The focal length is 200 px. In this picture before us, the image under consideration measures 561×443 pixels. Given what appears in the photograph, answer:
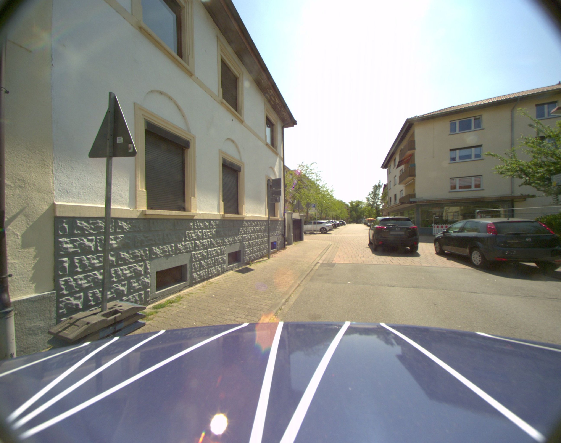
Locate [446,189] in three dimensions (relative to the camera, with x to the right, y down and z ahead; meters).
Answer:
(16.40, -3.36, 19.58)

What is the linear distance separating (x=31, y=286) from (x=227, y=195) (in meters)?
4.03

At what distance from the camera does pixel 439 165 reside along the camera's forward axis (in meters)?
19.8

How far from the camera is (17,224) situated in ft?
6.71

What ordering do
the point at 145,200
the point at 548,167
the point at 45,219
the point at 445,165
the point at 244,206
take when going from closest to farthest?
the point at 45,219 < the point at 145,200 < the point at 244,206 < the point at 548,167 < the point at 445,165

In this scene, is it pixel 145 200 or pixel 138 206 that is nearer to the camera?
pixel 138 206

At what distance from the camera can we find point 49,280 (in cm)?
223

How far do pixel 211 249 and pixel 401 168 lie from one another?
2996cm

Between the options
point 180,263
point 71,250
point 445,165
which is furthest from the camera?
point 445,165

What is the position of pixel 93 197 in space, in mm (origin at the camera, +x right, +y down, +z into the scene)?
(-2534, -357, 2648)

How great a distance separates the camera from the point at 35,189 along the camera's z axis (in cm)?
216

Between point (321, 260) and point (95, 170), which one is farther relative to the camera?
point (321, 260)

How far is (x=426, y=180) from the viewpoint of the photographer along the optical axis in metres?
20.3

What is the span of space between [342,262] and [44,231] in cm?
802

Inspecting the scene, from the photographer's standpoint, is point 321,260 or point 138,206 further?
point 321,260

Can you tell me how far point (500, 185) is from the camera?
17.9 metres

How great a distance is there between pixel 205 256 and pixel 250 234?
2.24 meters

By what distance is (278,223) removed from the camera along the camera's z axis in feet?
29.2

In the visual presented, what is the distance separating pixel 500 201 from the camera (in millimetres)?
17840

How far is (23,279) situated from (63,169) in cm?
128

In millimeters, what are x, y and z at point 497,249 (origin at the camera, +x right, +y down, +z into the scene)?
(5935, 700, 5423)

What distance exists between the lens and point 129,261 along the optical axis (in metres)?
3.03

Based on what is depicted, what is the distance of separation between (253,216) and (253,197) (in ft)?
2.27
